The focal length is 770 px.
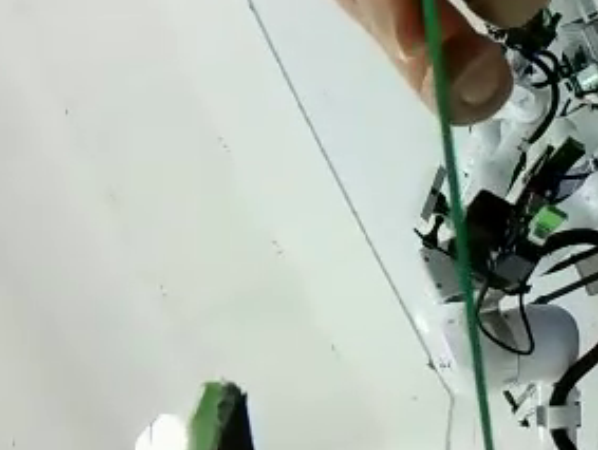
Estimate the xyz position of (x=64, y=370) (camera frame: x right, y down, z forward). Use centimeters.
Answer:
(-186.7, 114.3, 575.4)

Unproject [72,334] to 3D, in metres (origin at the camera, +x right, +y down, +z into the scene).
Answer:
(-1.780, 0.857, 5.750)

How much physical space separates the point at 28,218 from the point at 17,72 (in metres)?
1.077

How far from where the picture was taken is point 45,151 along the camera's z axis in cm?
543.2

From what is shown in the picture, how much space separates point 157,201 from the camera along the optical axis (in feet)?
17.876

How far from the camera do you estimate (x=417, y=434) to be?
5.696 meters

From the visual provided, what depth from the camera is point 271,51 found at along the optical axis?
512.1 cm

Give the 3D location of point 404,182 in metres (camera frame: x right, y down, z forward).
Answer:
(0.726, -0.291, 5.215)

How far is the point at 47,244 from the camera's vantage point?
18.328ft

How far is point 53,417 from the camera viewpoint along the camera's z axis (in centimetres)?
562.9

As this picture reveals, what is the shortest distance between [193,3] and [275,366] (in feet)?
8.847

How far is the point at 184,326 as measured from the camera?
5.650 metres

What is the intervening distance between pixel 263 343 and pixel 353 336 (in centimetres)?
67.7

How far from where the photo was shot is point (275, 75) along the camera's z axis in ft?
16.935

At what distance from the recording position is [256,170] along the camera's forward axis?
5335 millimetres

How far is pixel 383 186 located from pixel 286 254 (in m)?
0.857

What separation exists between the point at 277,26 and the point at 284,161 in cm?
93.6

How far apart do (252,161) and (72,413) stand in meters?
2.441
